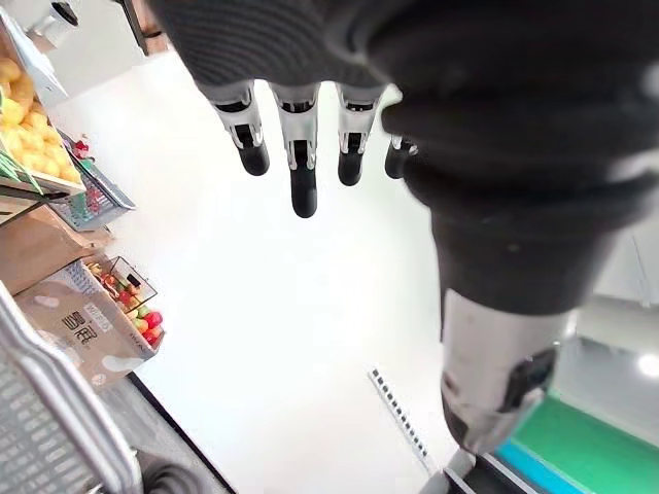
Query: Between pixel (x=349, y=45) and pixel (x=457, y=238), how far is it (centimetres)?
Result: 4.5
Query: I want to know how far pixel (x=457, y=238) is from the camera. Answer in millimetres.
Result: 66
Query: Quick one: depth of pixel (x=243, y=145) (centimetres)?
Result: 15.1
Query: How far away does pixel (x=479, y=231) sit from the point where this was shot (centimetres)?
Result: 6.1
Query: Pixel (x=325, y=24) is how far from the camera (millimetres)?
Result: 61
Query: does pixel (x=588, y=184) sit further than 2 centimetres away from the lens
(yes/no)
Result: Yes
